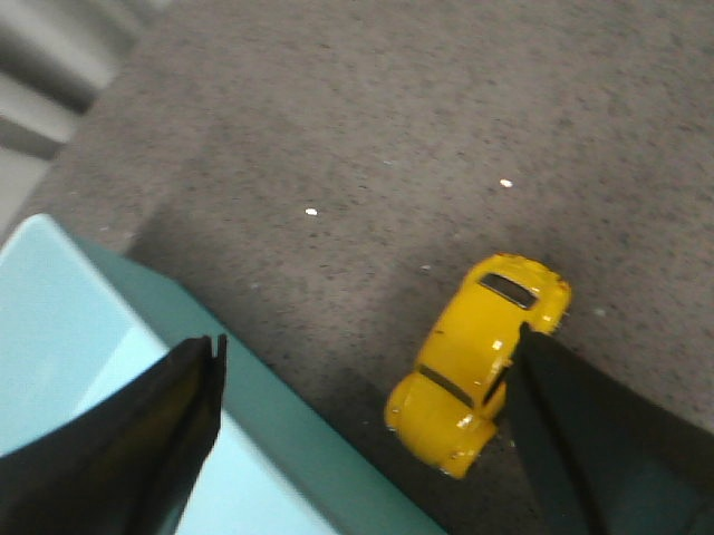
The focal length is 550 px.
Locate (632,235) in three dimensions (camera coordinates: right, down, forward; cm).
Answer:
(12.9, -0.3, 26.0)

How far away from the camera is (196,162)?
40.4 centimetres

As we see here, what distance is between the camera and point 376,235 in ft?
1.049

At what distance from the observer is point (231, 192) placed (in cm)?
37.9

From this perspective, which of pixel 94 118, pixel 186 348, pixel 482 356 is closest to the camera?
pixel 186 348

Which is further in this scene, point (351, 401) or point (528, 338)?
point (351, 401)

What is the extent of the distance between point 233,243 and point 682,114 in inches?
10.47

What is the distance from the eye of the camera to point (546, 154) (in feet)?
0.955

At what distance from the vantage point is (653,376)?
238mm

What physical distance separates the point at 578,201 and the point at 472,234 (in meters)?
0.055

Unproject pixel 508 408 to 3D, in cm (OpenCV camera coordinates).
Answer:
(3.1, 3.5, 11.5)

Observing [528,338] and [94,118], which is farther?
[94,118]

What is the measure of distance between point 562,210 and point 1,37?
1.416 feet

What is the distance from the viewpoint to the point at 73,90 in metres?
0.483

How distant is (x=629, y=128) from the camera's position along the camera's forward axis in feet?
0.907

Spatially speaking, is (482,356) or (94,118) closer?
(482,356)

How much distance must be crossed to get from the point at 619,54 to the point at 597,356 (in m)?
0.159

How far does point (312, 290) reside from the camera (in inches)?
12.80

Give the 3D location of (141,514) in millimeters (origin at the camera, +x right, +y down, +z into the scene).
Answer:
(-31, 39, 80)

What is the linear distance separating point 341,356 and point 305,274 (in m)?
0.057

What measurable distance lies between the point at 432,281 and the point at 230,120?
0.668 feet

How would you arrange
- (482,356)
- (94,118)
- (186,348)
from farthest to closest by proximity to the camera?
(94,118)
(482,356)
(186,348)

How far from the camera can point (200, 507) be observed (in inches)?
12.27
